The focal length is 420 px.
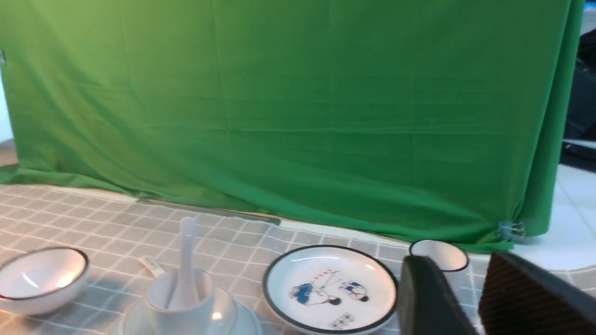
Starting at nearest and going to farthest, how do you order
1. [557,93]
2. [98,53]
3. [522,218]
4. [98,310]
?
[98,310] → [557,93] → [522,218] → [98,53]

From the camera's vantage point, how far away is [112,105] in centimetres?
80.8

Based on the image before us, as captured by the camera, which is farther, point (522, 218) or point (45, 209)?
point (45, 209)

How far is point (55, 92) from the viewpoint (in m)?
0.829

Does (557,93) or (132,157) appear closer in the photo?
(557,93)

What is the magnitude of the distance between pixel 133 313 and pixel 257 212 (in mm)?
331

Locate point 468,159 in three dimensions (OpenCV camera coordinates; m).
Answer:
(0.258, -0.024, 0.674)

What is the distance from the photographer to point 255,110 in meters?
0.737

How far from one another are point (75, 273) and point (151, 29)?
421 millimetres

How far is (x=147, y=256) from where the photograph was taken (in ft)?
2.144

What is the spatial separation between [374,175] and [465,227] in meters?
0.173

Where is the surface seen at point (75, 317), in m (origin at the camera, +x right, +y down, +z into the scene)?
(-0.292, 0.180, 0.537)

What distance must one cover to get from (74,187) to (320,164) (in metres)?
0.516

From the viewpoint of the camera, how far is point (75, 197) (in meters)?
0.832

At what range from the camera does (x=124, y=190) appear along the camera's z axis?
2.793ft

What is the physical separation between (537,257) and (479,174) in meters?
0.169

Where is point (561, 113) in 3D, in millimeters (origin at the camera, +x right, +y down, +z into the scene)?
(386, -93, 641)

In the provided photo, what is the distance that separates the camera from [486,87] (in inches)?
24.85

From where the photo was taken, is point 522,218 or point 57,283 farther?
point 522,218

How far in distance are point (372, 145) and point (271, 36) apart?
243mm

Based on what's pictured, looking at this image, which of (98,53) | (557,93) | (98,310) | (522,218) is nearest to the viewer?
(98,310)

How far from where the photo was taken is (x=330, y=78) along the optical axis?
2.242ft

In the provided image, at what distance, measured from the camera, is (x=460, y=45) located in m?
0.620
